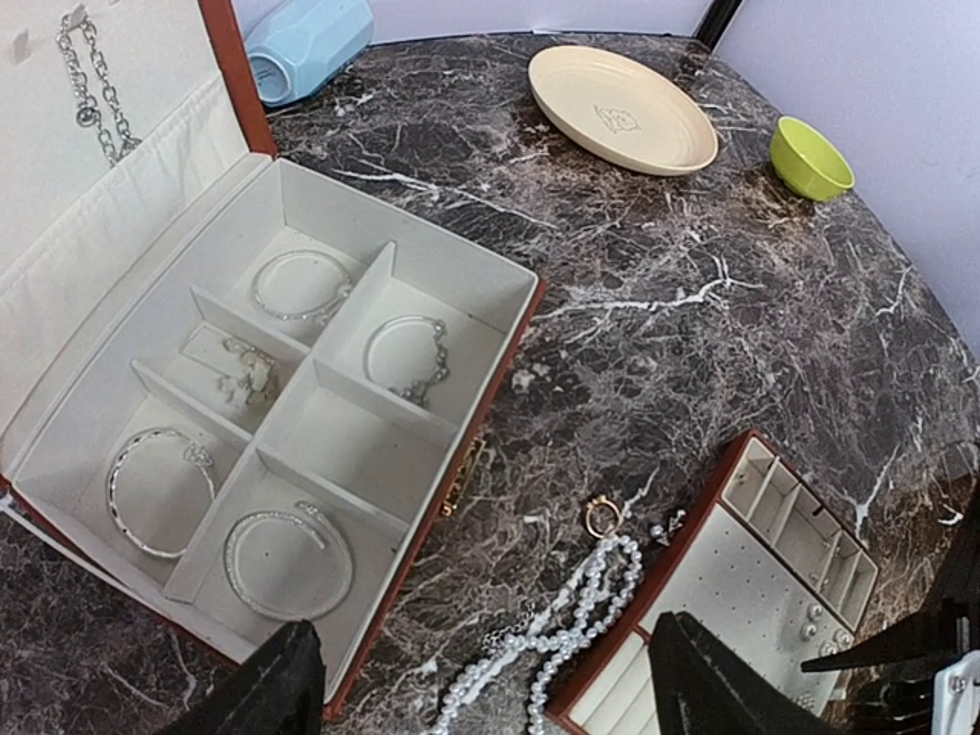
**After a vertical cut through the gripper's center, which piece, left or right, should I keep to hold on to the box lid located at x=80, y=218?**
left

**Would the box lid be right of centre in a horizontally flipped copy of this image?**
yes

